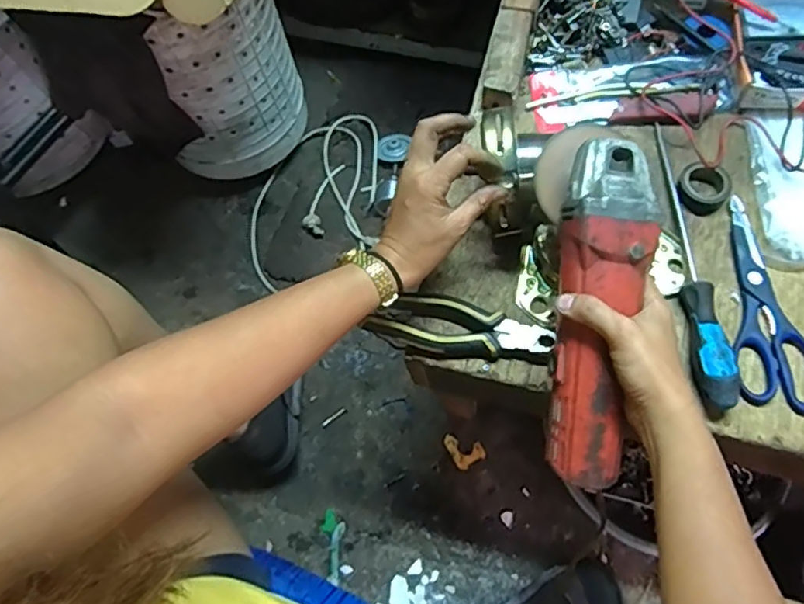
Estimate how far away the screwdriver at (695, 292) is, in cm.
56.6
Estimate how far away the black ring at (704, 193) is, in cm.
60.5
